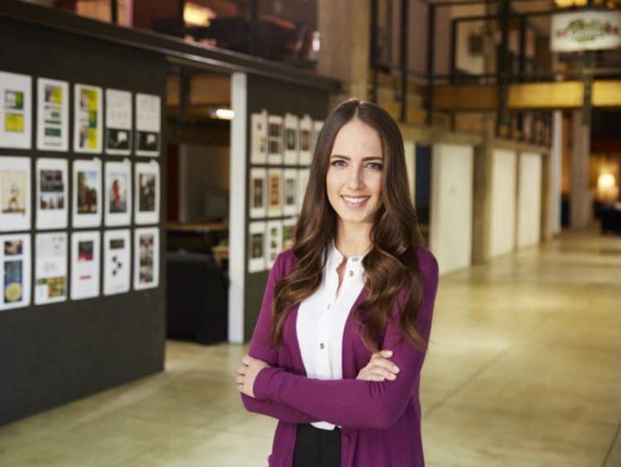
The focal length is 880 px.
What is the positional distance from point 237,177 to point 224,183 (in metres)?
9.50

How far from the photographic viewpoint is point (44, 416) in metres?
6.09

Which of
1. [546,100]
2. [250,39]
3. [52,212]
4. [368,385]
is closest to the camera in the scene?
[368,385]

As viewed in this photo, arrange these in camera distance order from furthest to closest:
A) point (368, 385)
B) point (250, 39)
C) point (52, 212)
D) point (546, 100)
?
point (546, 100) → point (250, 39) → point (52, 212) → point (368, 385)

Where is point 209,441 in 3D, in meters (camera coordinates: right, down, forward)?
(-0.64, 1.32, 5.59)

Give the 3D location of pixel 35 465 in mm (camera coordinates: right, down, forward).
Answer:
(-1585, 1337, 5059)

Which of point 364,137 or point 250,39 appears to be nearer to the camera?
point 364,137

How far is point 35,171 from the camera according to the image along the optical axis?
6.08 m

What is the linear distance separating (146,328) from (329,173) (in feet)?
17.8

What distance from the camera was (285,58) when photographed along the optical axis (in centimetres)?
1122

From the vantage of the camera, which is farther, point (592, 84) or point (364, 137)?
point (592, 84)

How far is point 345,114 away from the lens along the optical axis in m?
2.11

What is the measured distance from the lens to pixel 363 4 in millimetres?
10688

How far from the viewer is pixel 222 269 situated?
353 inches

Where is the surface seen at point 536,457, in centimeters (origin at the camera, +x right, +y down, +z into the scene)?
(138, 137, 537)

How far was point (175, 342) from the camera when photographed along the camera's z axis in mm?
8922

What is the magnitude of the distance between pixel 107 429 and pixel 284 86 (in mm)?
4706

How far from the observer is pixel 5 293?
587 centimetres

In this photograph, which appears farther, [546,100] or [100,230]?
[546,100]

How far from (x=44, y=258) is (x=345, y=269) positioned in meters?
4.46

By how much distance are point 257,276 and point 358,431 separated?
7021 millimetres

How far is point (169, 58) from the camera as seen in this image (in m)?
7.48

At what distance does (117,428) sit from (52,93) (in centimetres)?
237
